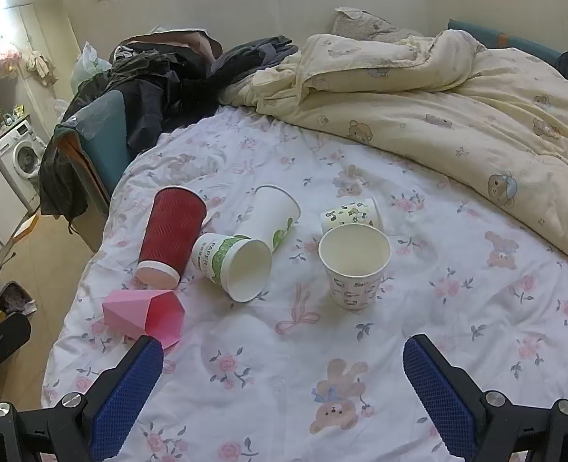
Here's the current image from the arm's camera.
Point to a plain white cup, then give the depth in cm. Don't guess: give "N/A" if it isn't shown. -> (273, 216), 36.4 centimetres
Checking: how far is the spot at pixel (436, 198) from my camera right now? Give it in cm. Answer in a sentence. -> By my estimate, the spot at pixel (436, 198) is 39.5 centimetres from the camera.
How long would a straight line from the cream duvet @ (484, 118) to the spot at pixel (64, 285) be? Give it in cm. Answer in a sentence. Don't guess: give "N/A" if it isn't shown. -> The cream duvet @ (484, 118) and the spot at pixel (64, 285) sit about 174.4 centimetres from each other.
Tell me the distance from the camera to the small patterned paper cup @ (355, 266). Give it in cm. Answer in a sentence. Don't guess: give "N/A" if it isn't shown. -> Along the camera's viewing axis, the small patterned paper cup @ (355, 266) is 27.7 centimetres out.
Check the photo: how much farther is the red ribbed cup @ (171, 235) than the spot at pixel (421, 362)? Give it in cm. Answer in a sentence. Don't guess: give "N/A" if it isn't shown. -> The distance from the camera to the red ribbed cup @ (171, 235) exceeds that to the spot at pixel (421, 362) by 28.2 centimetres.
